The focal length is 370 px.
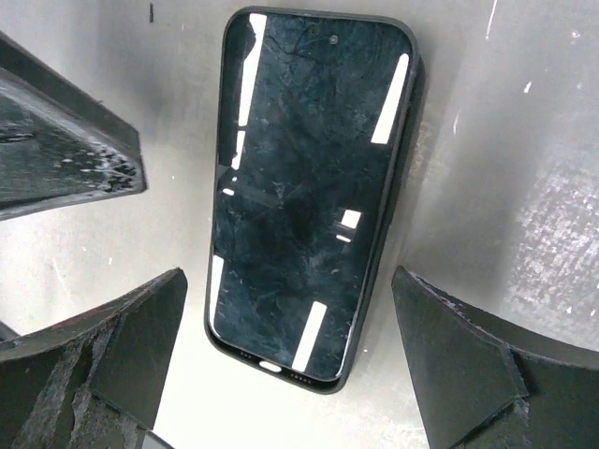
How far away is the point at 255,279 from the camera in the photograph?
160mm

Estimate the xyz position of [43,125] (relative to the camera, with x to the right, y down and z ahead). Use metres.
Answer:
(-0.075, -0.030, 0.107)

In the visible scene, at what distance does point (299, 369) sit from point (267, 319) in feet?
0.091

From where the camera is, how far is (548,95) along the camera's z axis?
12.0cm

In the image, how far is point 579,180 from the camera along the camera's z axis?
122 millimetres

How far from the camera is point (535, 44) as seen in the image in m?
0.118

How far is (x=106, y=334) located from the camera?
0.283ft

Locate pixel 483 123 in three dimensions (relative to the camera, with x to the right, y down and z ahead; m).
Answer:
(0.065, -0.037, 0.129)

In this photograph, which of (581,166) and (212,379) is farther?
(212,379)

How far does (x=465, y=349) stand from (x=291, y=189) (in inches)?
3.20

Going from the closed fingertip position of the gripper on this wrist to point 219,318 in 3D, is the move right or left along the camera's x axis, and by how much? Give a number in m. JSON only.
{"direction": "left", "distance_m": 0.034}

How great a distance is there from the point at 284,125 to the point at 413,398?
0.129m

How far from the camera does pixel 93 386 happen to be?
0.081 meters

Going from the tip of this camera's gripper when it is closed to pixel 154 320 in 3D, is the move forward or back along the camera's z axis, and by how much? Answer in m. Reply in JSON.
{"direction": "back", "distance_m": 0.033}

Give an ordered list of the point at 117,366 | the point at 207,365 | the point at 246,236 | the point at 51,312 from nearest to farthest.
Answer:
the point at 117,366 < the point at 246,236 < the point at 207,365 < the point at 51,312

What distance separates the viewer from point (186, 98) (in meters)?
0.172

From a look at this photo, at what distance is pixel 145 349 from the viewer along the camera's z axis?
0.109 m

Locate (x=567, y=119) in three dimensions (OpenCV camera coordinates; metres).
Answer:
(0.088, -0.036, 0.119)

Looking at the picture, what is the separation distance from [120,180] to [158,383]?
2.75 inches

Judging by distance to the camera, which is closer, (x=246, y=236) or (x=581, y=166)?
(x=581, y=166)

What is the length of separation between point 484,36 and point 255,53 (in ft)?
0.261

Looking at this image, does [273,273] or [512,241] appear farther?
[273,273]

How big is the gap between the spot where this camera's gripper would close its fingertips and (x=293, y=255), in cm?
0.9

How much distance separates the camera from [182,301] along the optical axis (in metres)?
0.145

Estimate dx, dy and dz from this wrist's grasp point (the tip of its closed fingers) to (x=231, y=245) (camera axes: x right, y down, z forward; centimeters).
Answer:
(-2.6, -1.2, 1.0)

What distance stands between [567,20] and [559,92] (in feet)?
0.070

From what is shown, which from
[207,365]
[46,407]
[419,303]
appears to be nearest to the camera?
[46,407]
